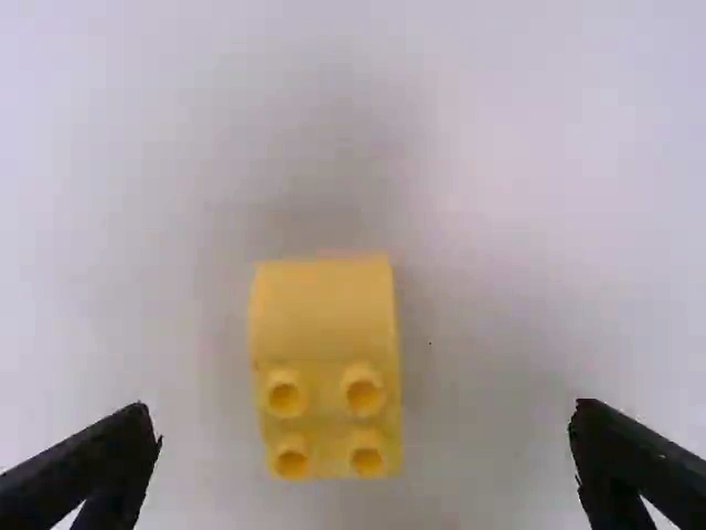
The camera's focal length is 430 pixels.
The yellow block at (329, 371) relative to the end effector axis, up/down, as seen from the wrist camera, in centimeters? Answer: up: 1.4
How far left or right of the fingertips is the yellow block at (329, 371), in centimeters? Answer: left: 0.7
